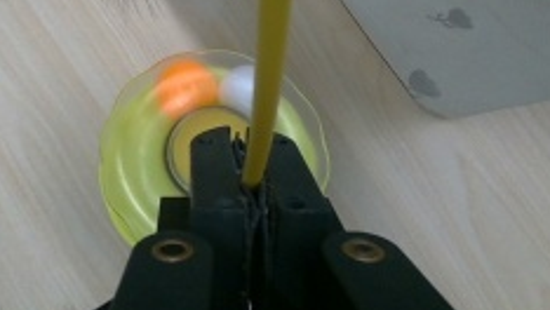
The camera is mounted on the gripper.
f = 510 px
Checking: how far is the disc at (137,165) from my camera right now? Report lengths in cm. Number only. 16.6
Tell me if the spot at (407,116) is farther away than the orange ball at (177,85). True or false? true
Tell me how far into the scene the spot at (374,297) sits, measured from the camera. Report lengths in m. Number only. 0.066
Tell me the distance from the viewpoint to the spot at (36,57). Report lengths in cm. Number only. 26.6
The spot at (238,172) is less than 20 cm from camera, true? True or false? true
